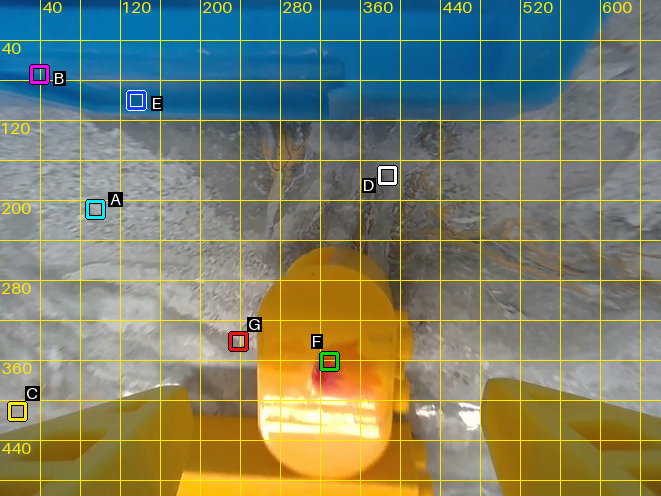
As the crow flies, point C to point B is 5.6 inches.
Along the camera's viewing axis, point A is 5.6 inches out.
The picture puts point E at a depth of 4.1 inches.
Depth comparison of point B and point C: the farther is point C.
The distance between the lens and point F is 4.3 inches.
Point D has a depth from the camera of 5.1 inches.
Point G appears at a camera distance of 5.7 inches.
